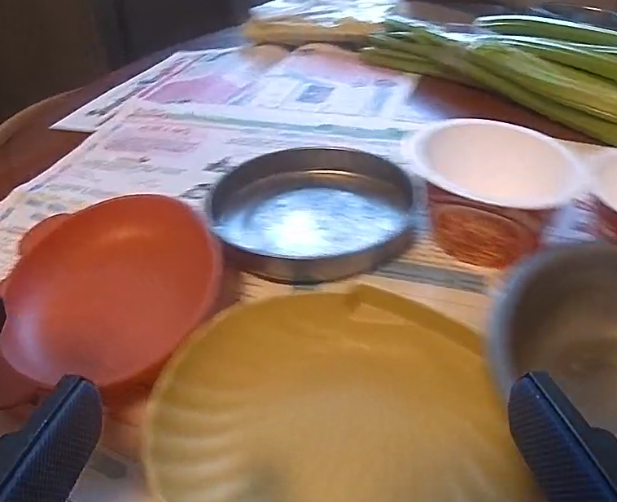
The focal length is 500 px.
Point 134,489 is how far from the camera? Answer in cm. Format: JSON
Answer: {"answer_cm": 18.5}
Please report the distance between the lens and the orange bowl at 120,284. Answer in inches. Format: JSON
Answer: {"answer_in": 11.0}
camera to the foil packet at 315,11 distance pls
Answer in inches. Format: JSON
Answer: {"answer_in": 24.6}
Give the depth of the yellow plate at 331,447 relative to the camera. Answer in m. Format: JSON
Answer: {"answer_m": 0.194}
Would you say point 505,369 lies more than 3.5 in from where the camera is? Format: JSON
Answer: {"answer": true}
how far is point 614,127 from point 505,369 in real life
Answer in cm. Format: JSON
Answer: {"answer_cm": 32.1}
